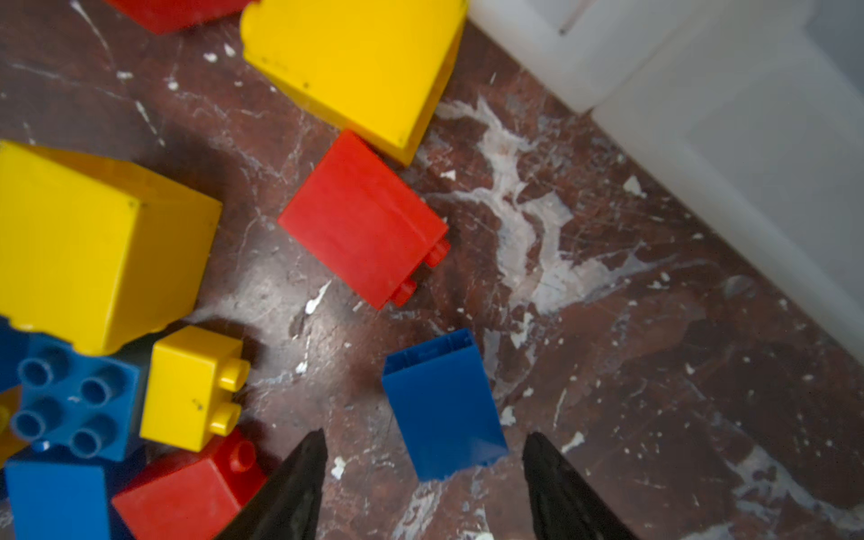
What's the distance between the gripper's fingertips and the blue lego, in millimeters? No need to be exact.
~12 mm
